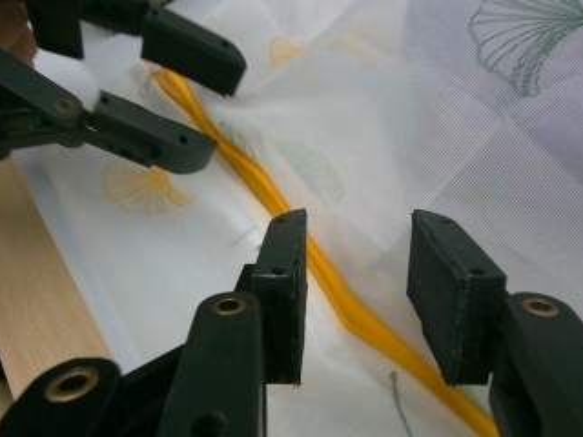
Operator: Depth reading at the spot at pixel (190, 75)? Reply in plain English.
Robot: From where the picture was taken, the spot at pixel (190, 75) is about 7.3 in away.
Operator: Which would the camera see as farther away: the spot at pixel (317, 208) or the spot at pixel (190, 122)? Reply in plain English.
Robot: Between the spot at pixel (317, 208) and the spot at pixel (190, 122), the object deeper in the scene is the spot at pixel (190, 122).
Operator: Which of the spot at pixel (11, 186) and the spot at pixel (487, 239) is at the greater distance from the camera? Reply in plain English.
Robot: Comparing the spot at pixel (487, 239) and the spot at pixel (11, 186), the more distant object is the spot at pixel (11, 186).
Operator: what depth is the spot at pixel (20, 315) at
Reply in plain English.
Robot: In this image, the depth of the spot at pixel (20, 315) is roughly 8.3 in.
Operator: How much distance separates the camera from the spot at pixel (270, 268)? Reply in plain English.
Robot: The camera depth at the spot at pixel (270, 268) is 3.0 in.
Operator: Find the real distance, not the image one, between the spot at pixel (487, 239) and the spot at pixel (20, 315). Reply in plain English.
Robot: A string stretched from the spot at pixel (487, 239) to the spot at pixel (20, 315) would measure 8.8 in.
